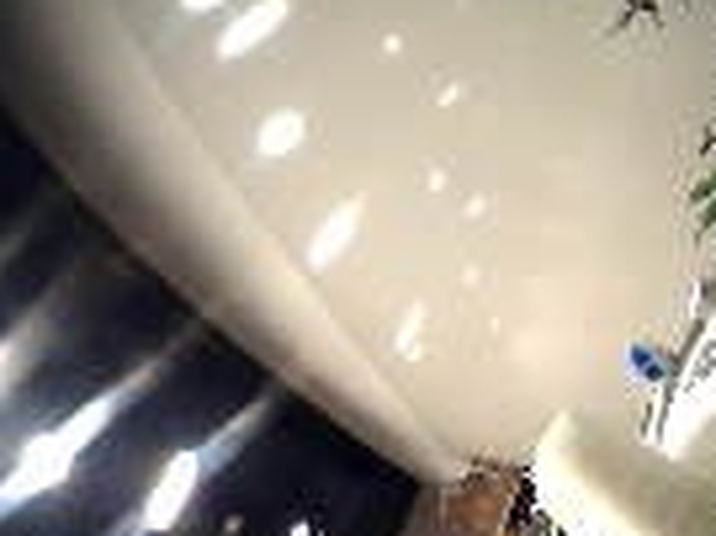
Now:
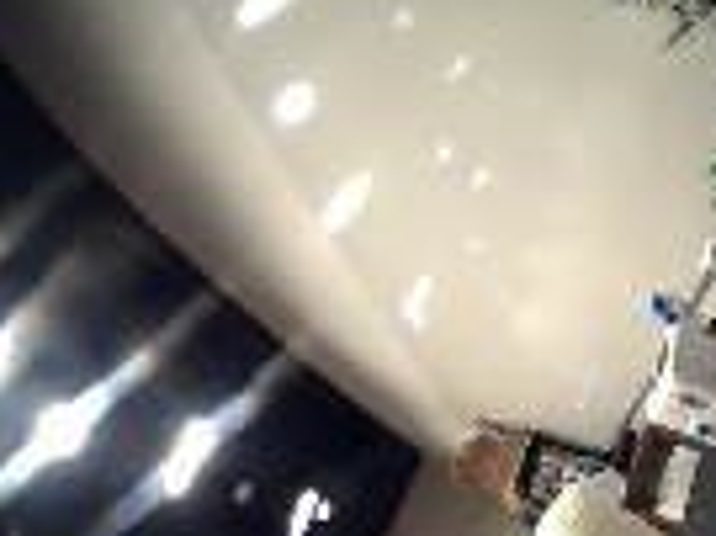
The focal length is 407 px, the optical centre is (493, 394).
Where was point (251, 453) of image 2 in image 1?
[241, 486]
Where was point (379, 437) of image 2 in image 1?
[376, 466]
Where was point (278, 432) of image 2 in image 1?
[268, 465]
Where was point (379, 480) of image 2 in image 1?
[374, 511]
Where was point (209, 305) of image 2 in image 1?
[199, 332]
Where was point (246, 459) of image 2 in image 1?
[236, 491]
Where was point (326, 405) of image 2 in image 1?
[318, 436]
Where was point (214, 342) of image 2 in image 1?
[206, 368]
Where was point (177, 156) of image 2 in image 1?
[159, 186]
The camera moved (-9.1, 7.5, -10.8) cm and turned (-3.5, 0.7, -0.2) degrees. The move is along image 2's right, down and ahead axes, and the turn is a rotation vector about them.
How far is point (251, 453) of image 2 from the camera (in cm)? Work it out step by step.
In image 1: (241, 486)
Lens distortion: too large to triangulate
Estimated depth ≈ 378.4 cm
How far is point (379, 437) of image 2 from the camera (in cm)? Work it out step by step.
In image 1: (376, 466)
Lens distortion: small
Without the rotation = (376, 466) rotated by (3.5, -0.7, 0.2) degrees = (371, 440)
Parallax in x = 371 - 379 = -8 px, too small to triangulate
Estimated depth ≈ 569.3 cm
